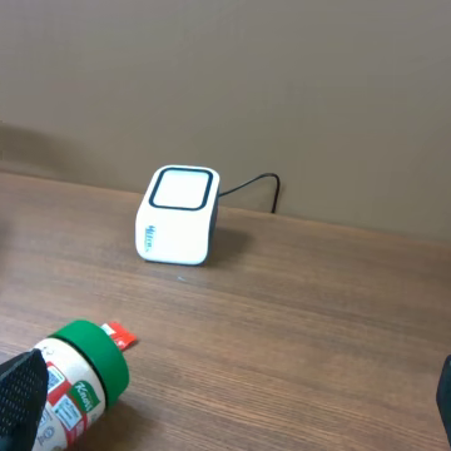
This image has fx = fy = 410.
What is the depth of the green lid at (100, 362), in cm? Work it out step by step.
Actual size: about 5.7 cm
Edges: (71, 323), (122, 391)
Size in the image = sqrt((122 - 71)^2 + (391 - 323)^2) = 85 px
Depth = focal length * actual size / size in the image = 410 * 5.7 / 85 = 27.5 cm
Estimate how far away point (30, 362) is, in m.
0.088
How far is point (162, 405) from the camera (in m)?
0.310
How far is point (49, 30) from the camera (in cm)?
62.5
